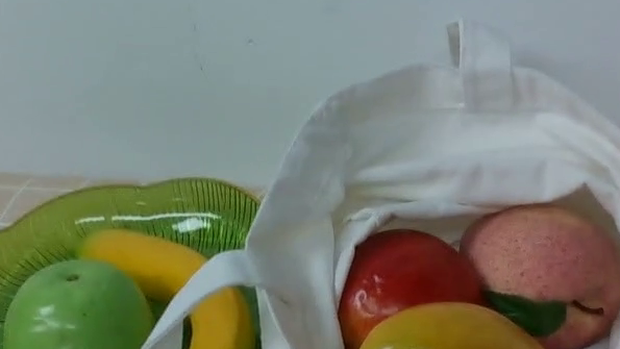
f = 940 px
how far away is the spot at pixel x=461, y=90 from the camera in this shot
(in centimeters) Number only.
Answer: 48.7
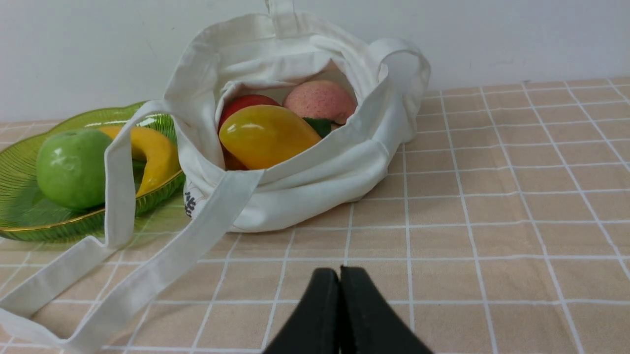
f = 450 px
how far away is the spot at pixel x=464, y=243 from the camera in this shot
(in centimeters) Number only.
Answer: 34.8
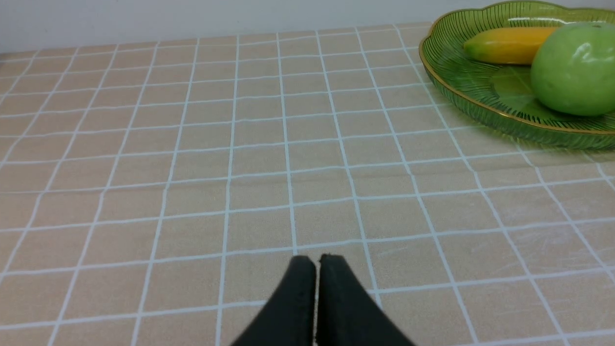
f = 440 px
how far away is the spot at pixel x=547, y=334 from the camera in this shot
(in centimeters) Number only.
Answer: 23.8
